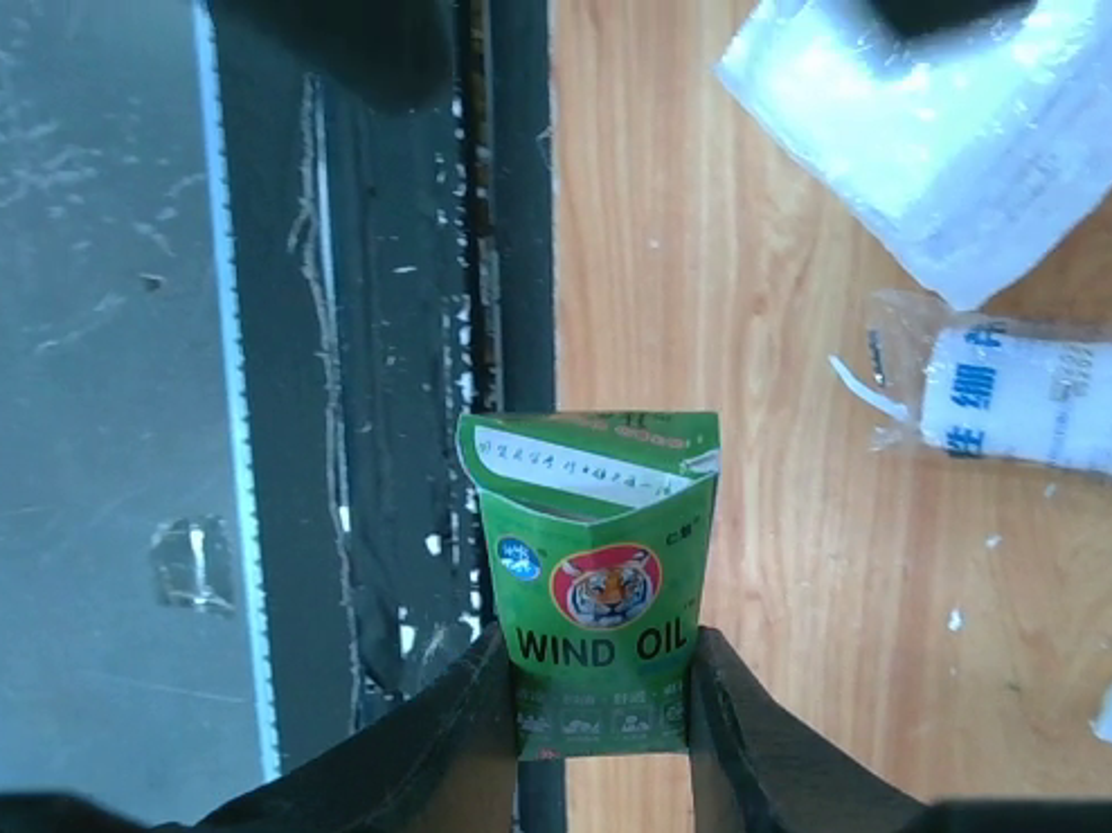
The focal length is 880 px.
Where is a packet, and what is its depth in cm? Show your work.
Position in the image: (597, 500)
Endpoints: (494, 586), (703, 583)
Size in pixels = √((703 - 494)² + (586 - 583)²) = 209 px
True size ≈ 2.8 cm
Distance from the camera = focal length × true size / size in pixels = 880 × 2.8 / 209 = 11.8 cm
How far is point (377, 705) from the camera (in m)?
0.372
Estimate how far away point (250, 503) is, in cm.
38.4
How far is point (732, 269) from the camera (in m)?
0.273
